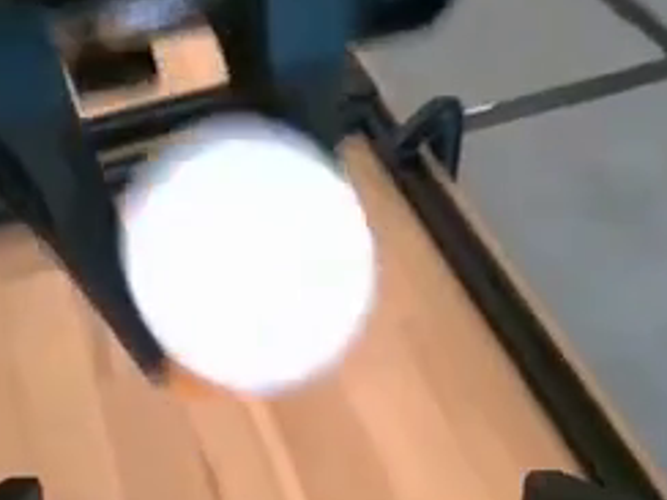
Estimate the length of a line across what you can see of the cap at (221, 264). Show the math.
True span ≈ 4.4 cm
Edge pixels: (135, 299), (361, 209)
Apparent span = √((361 − 135)² + (299 − 209)²) = 243 px
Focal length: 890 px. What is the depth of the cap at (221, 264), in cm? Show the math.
Depth = focal length × true span / apparent span = 890 × 4.4 / 243 = 16.1 cm
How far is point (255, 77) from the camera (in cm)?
18.2
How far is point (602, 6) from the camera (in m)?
2.201
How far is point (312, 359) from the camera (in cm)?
15.8
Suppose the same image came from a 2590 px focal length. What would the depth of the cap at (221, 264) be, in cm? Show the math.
Depth = focal length × true span / apparent span = 2590 × 4.4 / 243 = 46.9 cm
